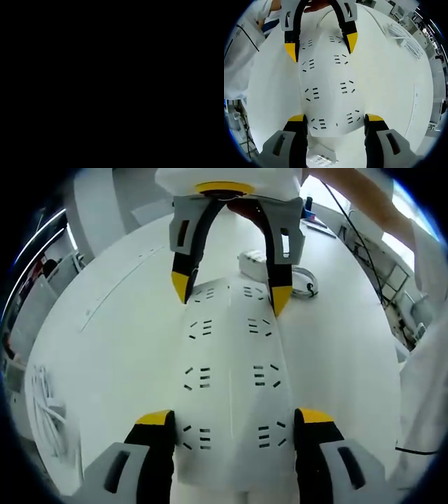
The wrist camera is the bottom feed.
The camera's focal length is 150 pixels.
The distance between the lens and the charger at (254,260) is 18 centimetres.
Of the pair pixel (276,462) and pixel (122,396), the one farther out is pixel (122,396).
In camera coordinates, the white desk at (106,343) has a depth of 16 centimetres.
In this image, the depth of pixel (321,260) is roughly 27 centimetres.
